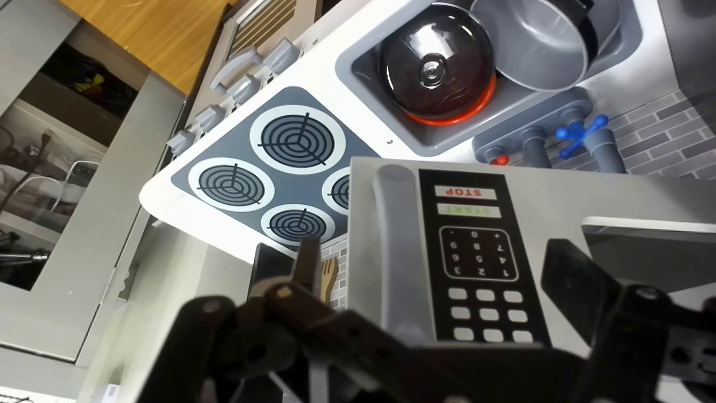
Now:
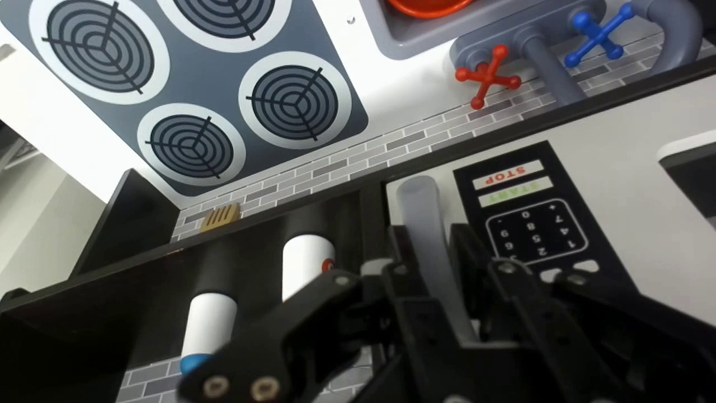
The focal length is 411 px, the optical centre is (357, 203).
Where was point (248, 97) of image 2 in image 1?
[329, 194]
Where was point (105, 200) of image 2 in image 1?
[251, 263]
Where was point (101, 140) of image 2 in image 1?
[239, 231]
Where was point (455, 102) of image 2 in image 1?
hidden
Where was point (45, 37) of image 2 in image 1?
[198, 187]
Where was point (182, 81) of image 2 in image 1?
[283, 193]
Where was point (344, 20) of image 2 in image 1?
[385, 142]
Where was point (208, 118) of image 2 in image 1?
[304, 209]
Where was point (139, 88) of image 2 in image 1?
[257, 201]
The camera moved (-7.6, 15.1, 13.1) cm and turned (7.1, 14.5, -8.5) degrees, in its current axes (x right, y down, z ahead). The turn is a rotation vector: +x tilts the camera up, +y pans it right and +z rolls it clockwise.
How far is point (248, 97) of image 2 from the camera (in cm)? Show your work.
In image 1: (329, 194)
Lens distortion: small
With the camera's turn undone = (329, 194) rotated by (-7.1, -14.5, 8.5) degrees = (218, 234)
Parallax in y = 234 - 97 = 137 px
Pixels from centre = 234 - 203 = 31 px
Depth = (focal length * move down - pixels from centre * move ahead) / parallax = (411 * 15.1 - 31 * 13.1) / 137 = (6206.1 - 406.1) / 137 = 5800 / 137 = 42.3 cm
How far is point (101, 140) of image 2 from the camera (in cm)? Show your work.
In image 1: (239, 231)
Lens distortion: small
With the camera's turn undone = (239, 231) rotated by (-7.1, -14.5, 8.5) degrees = (105, 261)
Parallax in y = 261 - 140 = 121 px
Pixels from centre = 261 - 203 = 58 px
Depth = (focal length * move down - pixels from centre * move ahead) / parallax = (411 * 15.1 - 58 * 13.1) / 121 = (6206.1 - 759.8) / 121 = 5446.3 / 121 = 45.0 cm
